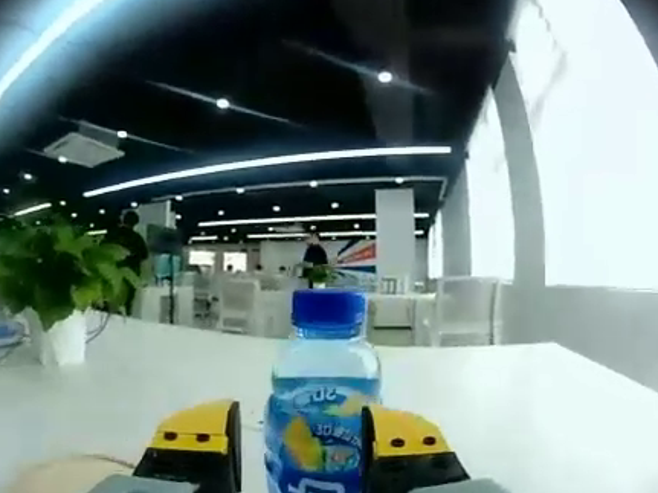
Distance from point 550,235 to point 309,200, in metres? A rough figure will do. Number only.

4.0

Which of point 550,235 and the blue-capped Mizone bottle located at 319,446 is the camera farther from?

point 550,235

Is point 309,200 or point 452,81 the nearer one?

point 452,81

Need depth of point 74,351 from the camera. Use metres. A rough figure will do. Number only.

0.5

